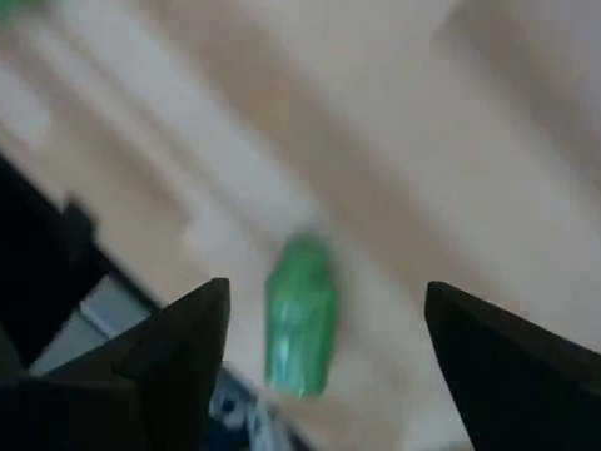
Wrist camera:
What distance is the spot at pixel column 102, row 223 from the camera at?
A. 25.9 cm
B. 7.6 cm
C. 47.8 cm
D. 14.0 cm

A

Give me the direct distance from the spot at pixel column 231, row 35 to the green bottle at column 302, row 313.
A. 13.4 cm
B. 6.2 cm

A

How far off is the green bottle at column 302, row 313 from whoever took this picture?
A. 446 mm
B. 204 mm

B

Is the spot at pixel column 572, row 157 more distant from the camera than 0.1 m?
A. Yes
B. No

A

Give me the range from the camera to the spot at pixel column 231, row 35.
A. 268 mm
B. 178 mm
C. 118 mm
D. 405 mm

B

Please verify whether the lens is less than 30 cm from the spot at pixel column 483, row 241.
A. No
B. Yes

B

